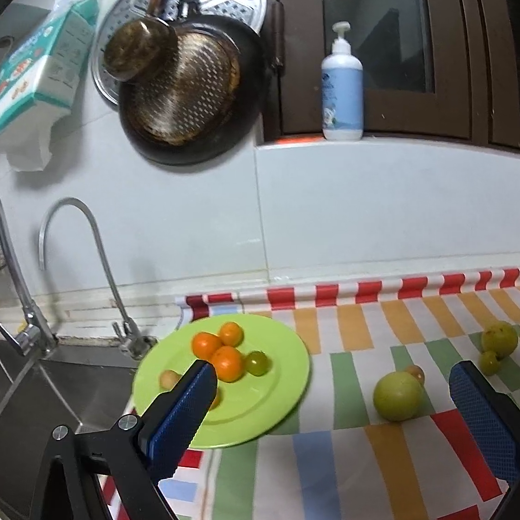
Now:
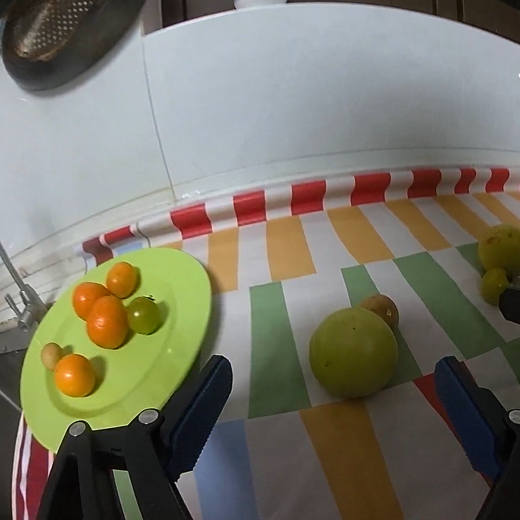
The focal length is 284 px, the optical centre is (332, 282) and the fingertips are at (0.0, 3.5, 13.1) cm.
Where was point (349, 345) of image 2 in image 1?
[396, 391]
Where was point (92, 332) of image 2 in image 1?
[217, 369]
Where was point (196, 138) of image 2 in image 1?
[291, 238]
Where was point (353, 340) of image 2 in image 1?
[398, 388]
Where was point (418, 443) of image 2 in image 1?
[430, 448]
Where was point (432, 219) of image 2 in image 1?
[454, 312]
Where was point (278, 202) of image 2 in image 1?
[347, 293]
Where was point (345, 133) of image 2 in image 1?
[398, 245]
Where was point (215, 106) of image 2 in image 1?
[309, 217]
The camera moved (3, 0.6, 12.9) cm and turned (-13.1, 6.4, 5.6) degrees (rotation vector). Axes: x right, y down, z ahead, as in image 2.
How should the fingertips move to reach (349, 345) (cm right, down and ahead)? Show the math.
Same point in image 1: (396, 391)
Lens distortion: too large to triangulate
Depth ≈ 13.5 cm
Right of the camera = (x − centre x) × depth ÷ focal length = (349 − 332) × 13.5 ÷ 284 = 0.8 cm
Down from the camera = (y − centre y) × depth ÷ focal length = (345 − 282) × 13.5 ÷ 284 = 3.0 cm
Offset = (right, down, depth) − fingertips = (0.8, 3.0, 13.5) − (0.0, 3.5, 13.1) = (0.8, -0.5, 0.4) cm
Would closing now pinch that exact spot? maybe
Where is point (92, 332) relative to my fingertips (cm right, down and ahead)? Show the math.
Same point in image 1: (217, 369)
Lens distortion: too large to triangulate
Depth ≈ 15.5 cm
Right of the camera ≈ -18.2 cm
Down from the camera ≈ 3.8 cm
Offset = (right, down, depth) − fingertips = (-18.2, 3.8, 15.5) − (0.0, 3.5, 13.1) = (-18.2, 0.3, 2.4) cm
Would closing now pinch that exact spot? no
